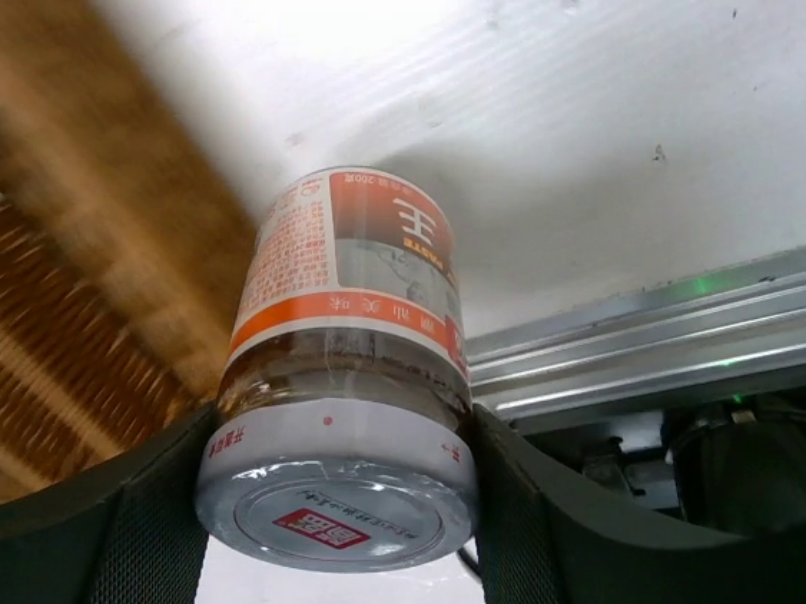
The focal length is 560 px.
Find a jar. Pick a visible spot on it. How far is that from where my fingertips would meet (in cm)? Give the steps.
Where the fingertips would meet: at (345, 414), depth: about 14.9 cm
Jar: at (338, 465), depth: about 10.1 cm
Ahead = object depth - fingertip depth = 10.1 - 14.9 = -4.8 cm
Right of the fingertips: about 0.1 cm
Down from the fingertips: about 0.4 cm
Straight-line distance = sqrt(ahead^2 + right^2 + down^2) = sqrt((-4.8)^2 + 0.1^2 + 0.4^2) = 4.8 cm
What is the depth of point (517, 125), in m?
0.180
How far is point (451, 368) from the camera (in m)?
0.127
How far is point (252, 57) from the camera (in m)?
0.186
